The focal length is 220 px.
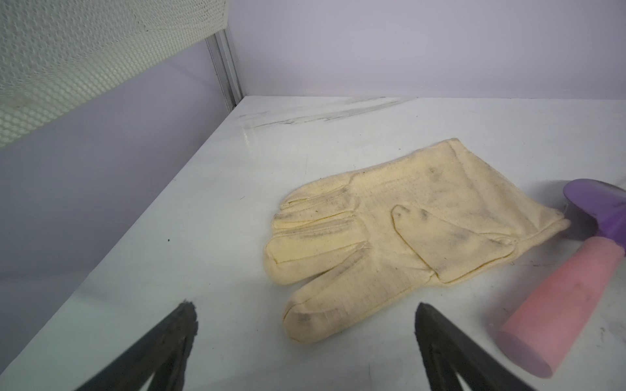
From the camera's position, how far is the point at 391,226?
0.644 feet

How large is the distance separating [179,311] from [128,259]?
175 mm

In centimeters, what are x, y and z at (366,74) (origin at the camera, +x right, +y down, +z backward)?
(10.4, -19.5, -38.8)

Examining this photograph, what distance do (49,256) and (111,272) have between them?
62 millimetres

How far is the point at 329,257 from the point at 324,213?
0.137ft

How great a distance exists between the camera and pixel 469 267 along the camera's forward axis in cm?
16.3

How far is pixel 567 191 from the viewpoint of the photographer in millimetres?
179

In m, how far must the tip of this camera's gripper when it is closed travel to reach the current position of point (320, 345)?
0.072

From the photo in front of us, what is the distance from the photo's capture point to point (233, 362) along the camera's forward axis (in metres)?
0.147

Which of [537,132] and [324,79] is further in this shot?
[324,79]

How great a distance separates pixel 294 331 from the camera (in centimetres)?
14.6

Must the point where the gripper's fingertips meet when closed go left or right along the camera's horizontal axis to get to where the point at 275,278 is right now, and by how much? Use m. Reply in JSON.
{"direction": "left", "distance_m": 0.025}

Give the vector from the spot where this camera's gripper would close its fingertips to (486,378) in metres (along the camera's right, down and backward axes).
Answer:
(0.050, -0.003, 0.034)

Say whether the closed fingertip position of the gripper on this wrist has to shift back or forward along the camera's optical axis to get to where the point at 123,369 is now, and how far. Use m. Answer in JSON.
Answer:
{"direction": "back", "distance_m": 0.032}

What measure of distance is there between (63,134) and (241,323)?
0.239 meters

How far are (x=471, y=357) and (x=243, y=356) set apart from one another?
136 millimetres

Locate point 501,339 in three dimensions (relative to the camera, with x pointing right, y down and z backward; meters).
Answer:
(0.115, 0.082, -0.130)

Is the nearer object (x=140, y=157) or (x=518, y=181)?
(x=518, y=181)

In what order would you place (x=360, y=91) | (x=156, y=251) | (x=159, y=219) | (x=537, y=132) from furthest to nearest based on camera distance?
(x=360, y=91)
(x=537, y=132)
(x=159, y=219)
(x=156, y=251)

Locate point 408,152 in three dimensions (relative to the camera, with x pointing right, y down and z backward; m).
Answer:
(0.124, -0.046, -0.270)

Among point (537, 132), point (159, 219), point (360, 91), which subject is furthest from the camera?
point (360, 91)

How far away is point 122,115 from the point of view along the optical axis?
261 millimetres

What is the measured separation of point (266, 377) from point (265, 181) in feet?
0.573

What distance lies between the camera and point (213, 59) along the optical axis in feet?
1.316

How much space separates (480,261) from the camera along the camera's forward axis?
0.537 feet

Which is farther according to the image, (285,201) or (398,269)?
(285,201)

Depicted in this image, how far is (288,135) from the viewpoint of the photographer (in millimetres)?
325
